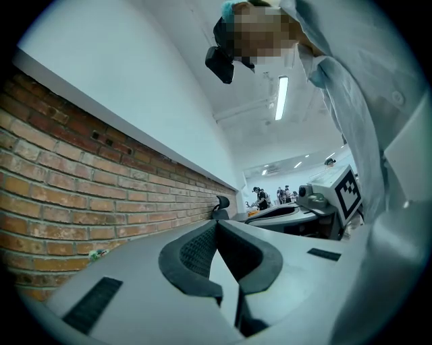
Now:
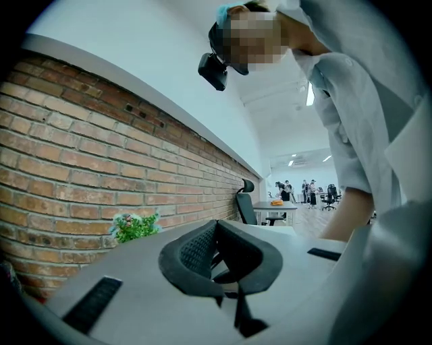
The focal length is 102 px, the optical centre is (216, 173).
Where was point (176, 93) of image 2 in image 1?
[143, 119]
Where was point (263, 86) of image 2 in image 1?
[235, 104]
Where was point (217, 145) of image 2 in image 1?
[188, 166]
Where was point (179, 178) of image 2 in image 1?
[150, 205]
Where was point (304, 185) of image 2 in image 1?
[278, 191]
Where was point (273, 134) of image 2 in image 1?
[246, 148]
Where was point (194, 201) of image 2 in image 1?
[168, 227]
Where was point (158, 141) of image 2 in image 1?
[125, 170]
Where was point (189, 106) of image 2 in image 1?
[157, 131]
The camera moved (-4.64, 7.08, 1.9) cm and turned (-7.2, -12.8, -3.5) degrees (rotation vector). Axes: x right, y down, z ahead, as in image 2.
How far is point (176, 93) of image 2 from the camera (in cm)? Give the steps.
In image 1: (143, 119)
Lens distortion: too large to triangulate
Depth by eye: about 44.4 cm
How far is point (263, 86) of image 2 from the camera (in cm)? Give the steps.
In image 1: (235, 104)
Lens distortion: too large to triangulate
Depth by eye: about 178.0 cm
